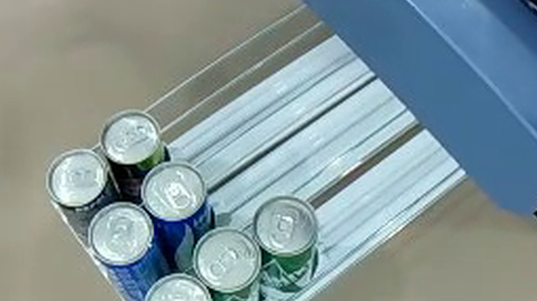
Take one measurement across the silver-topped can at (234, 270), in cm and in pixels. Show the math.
True size ≈ 4.5 cm
Endpoints: (206, 285), (259, 259)
Apparent size = √((259 − 206)² + (285 − 259)²) = 59 px
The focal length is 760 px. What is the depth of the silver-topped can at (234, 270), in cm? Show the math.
Distance from the camera = focal length × true size / apparent size = 760 × 4.5 / 59 = 58.0 cm
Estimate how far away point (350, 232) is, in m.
0.73
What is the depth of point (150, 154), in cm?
62.2
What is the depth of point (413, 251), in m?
0.73
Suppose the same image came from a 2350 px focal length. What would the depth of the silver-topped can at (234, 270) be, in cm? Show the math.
Distance from the camera = focal length × true size / apparent size = 2350 × 4.5 / 59 = 179.2 cm
